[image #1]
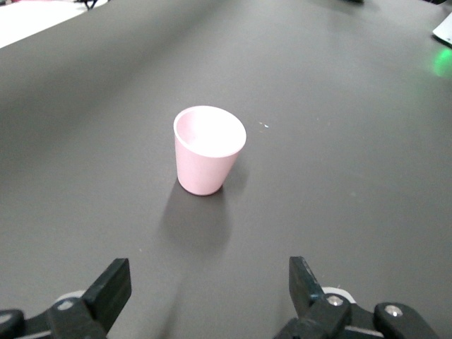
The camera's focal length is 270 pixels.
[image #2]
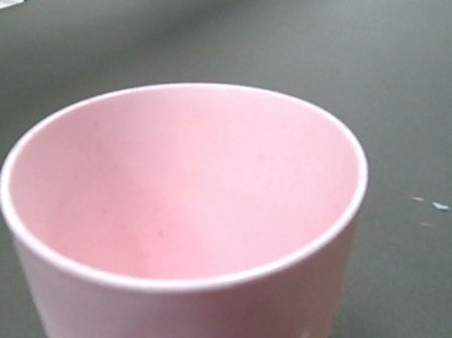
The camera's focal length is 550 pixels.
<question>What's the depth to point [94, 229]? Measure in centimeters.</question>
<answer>About 13.8 cm.</answer>
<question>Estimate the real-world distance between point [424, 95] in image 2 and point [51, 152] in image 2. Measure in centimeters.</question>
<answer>About 31.6 cm.</answer>
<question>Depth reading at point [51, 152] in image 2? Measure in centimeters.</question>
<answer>About 12.1 cm.</answer>
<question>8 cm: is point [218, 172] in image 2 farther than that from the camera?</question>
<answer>Yes.</answer>
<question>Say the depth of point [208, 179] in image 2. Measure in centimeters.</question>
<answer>About 14.6 cm.</answer>
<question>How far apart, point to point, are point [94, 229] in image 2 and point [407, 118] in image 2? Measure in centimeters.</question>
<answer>About 25.6 cm.</answer>
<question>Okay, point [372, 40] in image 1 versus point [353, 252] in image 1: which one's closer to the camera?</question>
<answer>Point [353, 252] in image 1.</answer>
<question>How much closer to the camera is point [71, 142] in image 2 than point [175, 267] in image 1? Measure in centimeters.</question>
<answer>13.9 cm.</answer>
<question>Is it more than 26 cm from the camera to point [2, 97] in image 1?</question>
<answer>Yes.</answer>
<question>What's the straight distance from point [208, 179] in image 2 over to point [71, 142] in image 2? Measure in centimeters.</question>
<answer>About 3.7 cm.</answer>
